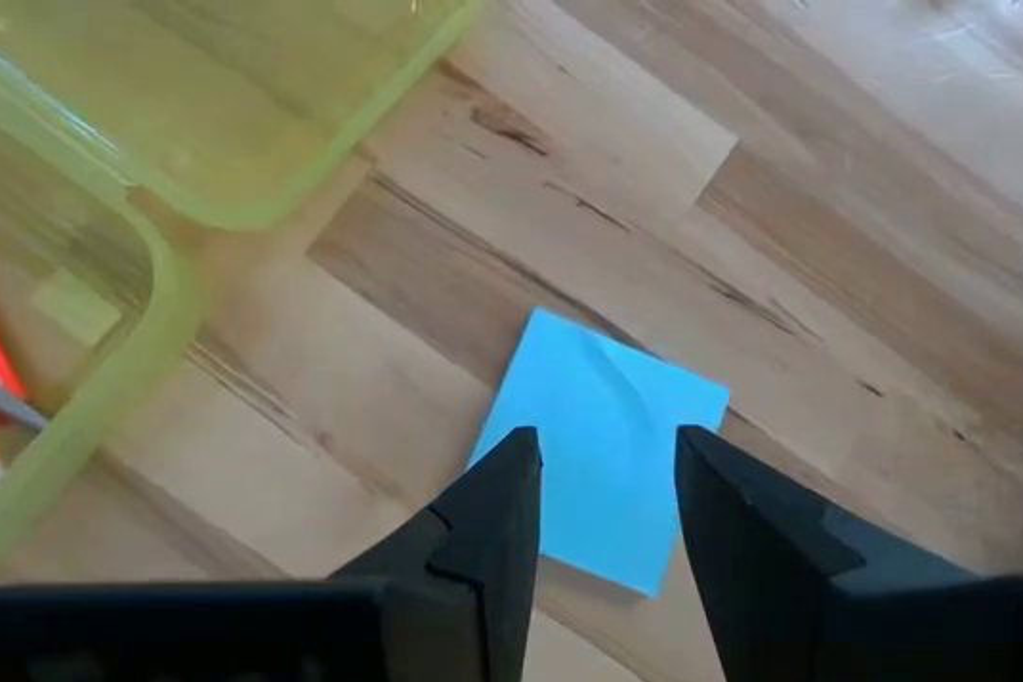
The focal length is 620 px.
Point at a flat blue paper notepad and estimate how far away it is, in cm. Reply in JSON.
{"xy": [604, 449], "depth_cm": 21.5}
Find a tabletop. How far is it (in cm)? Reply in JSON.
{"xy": [852, 251], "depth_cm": 23.6}
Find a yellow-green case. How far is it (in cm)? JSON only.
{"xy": [50, 270], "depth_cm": 20.3}
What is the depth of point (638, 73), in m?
0.23
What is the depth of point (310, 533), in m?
0.20
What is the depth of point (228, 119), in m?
0.21
